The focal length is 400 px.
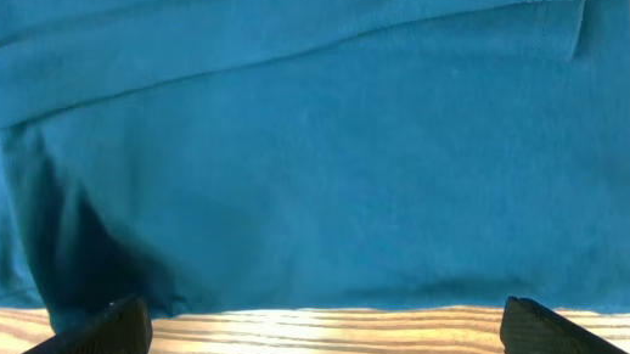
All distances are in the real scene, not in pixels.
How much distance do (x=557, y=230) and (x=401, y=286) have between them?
0.372 ft

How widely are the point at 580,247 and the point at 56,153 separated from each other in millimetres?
420

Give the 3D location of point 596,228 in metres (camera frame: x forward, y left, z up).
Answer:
(0.239, -0.178, -0.032)

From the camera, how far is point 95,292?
0.380 metres

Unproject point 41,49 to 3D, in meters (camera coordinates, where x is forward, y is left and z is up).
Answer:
(0.324, 0.219, 0.103)

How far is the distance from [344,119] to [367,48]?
0.161 feet

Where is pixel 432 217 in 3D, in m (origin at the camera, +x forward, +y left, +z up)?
(0.270, -0.082, -0.028)

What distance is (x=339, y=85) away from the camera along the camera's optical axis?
0.262 m

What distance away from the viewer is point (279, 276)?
0.325 metres

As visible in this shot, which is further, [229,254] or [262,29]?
[229,254]

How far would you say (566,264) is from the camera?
252 mm

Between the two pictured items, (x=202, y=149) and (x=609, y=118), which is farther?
(x=202, y=149)

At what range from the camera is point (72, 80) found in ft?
1.069

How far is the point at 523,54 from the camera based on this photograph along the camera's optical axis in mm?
214

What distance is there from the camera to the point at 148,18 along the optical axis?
28.7 cm

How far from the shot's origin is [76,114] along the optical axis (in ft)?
1.107

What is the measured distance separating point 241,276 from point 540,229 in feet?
0.759

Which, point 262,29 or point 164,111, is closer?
point 262,29

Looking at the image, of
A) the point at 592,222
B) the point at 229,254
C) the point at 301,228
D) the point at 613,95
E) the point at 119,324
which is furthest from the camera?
the point at 229,254

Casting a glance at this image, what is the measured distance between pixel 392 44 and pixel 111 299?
0.342 meters

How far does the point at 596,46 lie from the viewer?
0.688 feet

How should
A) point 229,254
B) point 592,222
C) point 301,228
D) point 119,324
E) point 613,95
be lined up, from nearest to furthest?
point 119,324 < point 613,95 < point 592,222 < point 301,228 < point 229,254

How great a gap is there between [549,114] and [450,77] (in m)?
0.063
